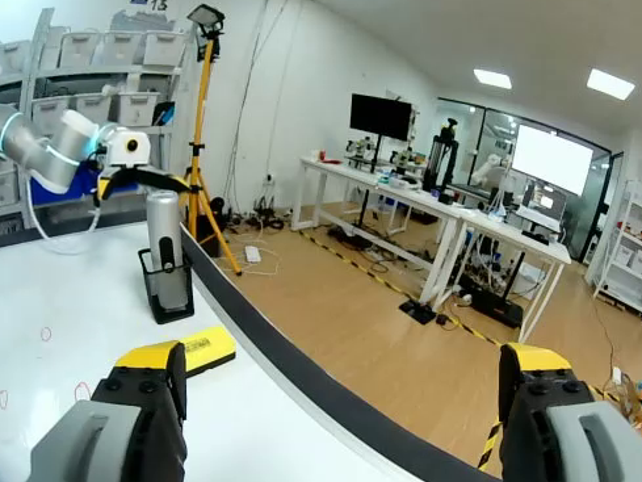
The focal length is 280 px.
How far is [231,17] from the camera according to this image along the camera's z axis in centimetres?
191.2

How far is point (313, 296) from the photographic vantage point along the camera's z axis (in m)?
1.863

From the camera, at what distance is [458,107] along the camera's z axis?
4.802 metres

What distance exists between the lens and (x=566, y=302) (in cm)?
212.3

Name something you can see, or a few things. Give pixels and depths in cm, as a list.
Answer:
- probe (163, 223): 34.9 cm

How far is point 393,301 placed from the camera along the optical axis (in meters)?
1.939

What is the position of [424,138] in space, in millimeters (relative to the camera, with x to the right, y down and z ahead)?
(2096, -2086, 5089)

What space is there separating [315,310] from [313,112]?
7.875ft

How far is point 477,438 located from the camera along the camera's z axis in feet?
2.937

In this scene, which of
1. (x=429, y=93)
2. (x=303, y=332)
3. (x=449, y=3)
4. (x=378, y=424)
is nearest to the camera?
(x=378, y=424)

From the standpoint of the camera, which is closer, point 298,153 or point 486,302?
point 486,302

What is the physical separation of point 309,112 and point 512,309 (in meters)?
2.982

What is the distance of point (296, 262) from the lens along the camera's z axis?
2246 millimetres

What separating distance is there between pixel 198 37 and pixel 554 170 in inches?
113.64

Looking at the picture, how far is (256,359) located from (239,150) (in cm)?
261.3

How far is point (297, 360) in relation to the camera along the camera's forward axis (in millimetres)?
378

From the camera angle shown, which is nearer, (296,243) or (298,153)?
(296,243)

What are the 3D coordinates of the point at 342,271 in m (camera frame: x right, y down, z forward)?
(0.169, 0.246, 2.244)
